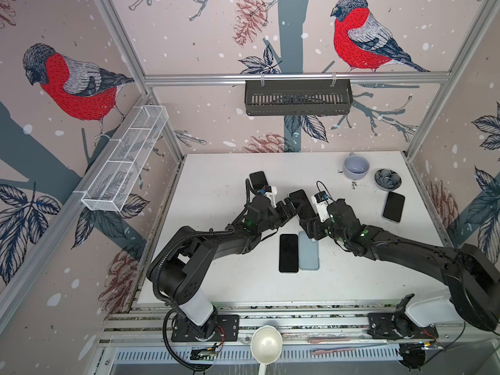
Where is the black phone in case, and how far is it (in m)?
(289, 256), 0.886 m
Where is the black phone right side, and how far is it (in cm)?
(395, 202), 107.5 cm
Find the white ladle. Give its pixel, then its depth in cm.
(267, 342), 71.3 cm
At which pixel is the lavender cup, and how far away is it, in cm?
(355, 167), 115.3 cm
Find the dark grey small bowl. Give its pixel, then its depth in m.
(385, 179), 1.114 m
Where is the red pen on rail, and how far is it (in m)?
(320, 351), 0.687 m
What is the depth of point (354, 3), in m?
0.809
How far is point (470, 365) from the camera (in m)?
0.674
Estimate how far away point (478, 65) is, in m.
0.906
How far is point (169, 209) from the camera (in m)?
1.045
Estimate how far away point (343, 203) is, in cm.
67.8
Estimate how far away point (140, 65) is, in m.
0.921
